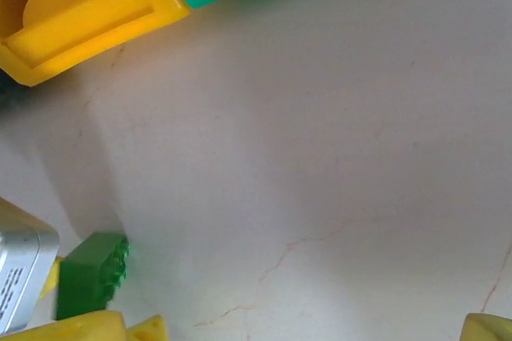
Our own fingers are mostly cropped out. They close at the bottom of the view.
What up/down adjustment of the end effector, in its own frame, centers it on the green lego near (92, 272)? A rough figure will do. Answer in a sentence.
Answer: Move the gripper 7 centimeters down.
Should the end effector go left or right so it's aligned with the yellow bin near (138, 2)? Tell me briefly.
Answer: Left, that's it.
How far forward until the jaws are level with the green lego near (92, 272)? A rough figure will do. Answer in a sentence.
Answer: It's 11 centimeters.
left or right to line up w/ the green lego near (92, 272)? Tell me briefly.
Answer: Confirmed: left.
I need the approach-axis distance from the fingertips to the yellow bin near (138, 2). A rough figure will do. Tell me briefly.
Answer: 16 centimeters forward.
